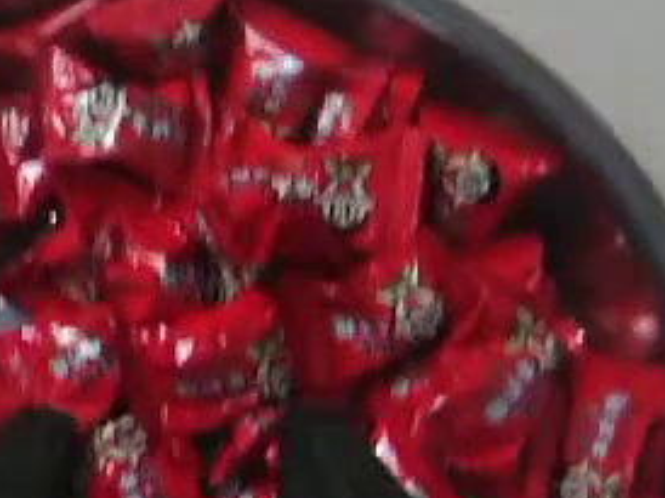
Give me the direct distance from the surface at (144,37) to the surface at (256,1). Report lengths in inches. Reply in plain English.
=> Measured point to point, the surface at (144,37) and the surface at (256,1) are 1.0 in apart.
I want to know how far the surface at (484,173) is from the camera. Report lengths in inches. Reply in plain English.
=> The surface at (484,173) has a depth from the camera of 10.1 in.
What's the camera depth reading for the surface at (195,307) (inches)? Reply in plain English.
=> In this image, the depth of the surface at (195,307) is roughly 9.7 in.
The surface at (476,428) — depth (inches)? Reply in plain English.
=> Relative to the camera, the surface at (476,428) sits at a depth of 9.4 in.
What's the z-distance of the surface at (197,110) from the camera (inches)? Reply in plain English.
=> The z-distance from the camera to the surface at (197,110) is 10.0 in.
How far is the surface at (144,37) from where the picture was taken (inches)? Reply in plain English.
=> The picture puts the surface at (144,37) at a depth of 9.7 in.
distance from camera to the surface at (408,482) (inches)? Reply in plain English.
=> From the viewpoint of this photo, the surface at (408,482) is 9.6 in away.
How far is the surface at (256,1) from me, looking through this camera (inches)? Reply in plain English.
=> From the lens, the surface at (256,1) is about 10.0 in away.
